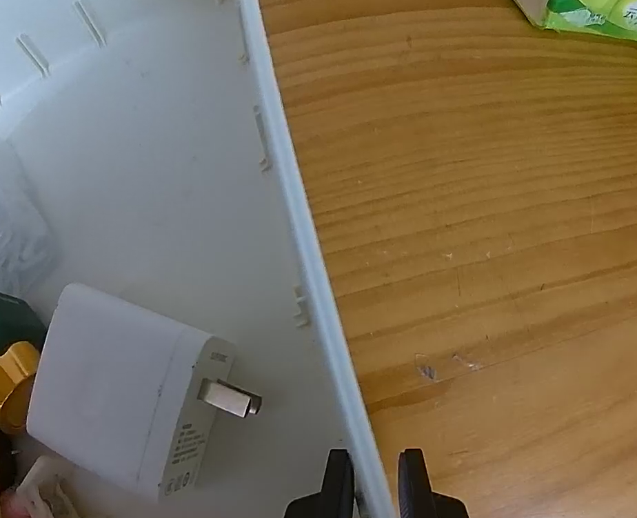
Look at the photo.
**Question:** what is distance between the point at x=382, y=448 and the point at x=28, y=286
Report lengths in cm.
**Answer:** 20.6

**Question:** Measure the point at x=382, y=326 to the point at x=425, y=279, straight line. Report lengths in cm.
**Answer:** 2.9

**Question:** How far are the point at x=462, y=339 and the point at x=574, y=194 from each other, in cm?
**Answer:** 10.4

